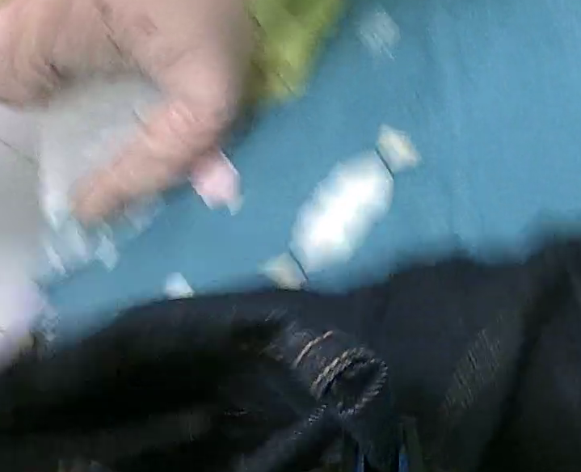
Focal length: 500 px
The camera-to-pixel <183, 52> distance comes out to 58.2 cm.
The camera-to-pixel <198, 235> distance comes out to 64.3 cm.
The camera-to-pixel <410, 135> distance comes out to 43.3 cm.
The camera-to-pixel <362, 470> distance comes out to 9.2 cm.
